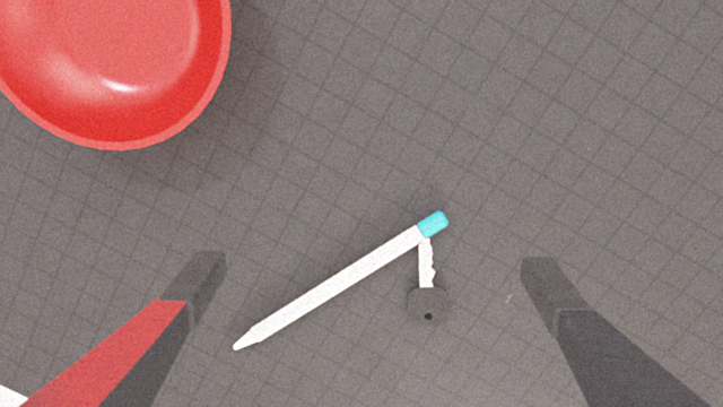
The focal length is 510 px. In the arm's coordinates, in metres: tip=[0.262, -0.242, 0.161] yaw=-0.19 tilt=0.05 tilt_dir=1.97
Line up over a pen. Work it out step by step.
Pen: at (345, 278)
Where the gripper would land: (378, 187)
Error right in the picture ≈ -0.016 m
Error up in the picture ≈ -0.045 m
Picture right, in the arm's axes = (cos(yaw), sin(yaw)) = (cos(-0.19), sin(-0.19)) = (0.982, -0.189)
Picture up, in the arm's axes = (-sin(yaw), cos(yaw)) = (0.189, 0.982)
Move = error right × picture right + error up × picture up = -0.016 × (0.982, -0.189) + (-0.045) × (0.189, 0.982) = (-0.024, -0.041) m
New position = tip + move = (0.262, -0.242) + (-0.024, -0.041) = (0.238, -0.283) m
Distance to move = √((-0.024)² + (-0.041)²) = 0.048 m
Already lined up (within 0.02 m)? 0.048 ≥ 0.02, so no
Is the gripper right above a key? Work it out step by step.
Key: at (427, 292)
Where the gripper would land: (378, 187)
Error right in the picture ≈ 0.025 m
Error up in the picture ≈ -0.053 m
Picture right, in the arm's axes = (cos(yaw), sin(yaw)) = (cos(-0.19), sin(-0.19)) = (0.982, -0.189)
Picture up, in the arm's axes = (-sin(yaw), cos(yaw)) = (0.189, 0.982)
Move = error right × picture right + error up × picture up = 0.025 × (0.982, -0.189) + (-0.053) × (0.189, 0.982) = (0.015, -0.057) m
New position = tip + move = (0.262, -0.242) + (0.015, -0.057) = (0.277, -0.299) m
Distance to move = √(0.015² + (-0.057)²) = 0.059 m
Lined up (within 0.02 m)? 0.059 ≥ 0.02, so no
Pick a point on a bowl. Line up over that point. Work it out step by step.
Bowl: at (113, 66)
Where the gripper would land: (378, 187)
Error right in the picture ≈ -0.121 m
Error up in the picture ≈ 0.055 m
Picture right, in the arm's axes = (cos(yaw), sin(yaw)) = (cos(-0.19), sin(-0.19)) = (0.982, -0.189)
Picture up, in the arm's axes = (-sin(yaw), cos(yaw)) = (0.189, 0.982)
Move = error right × picture right + error up × picture up = -0.121 × (0.982, -0.189) + 0.055 × (0.189, 0.982) = (-0.108, 0.077) m
New position = tip + move = (0.262, -0.242) + (-0.108, 0.077) = (0.154, -0.165) m
Distance to move = √((-0.108)² + 0.077²) = 0.133 m
Already lined up (within 0.02 m)? 0.133 ≥ 0.02, so no
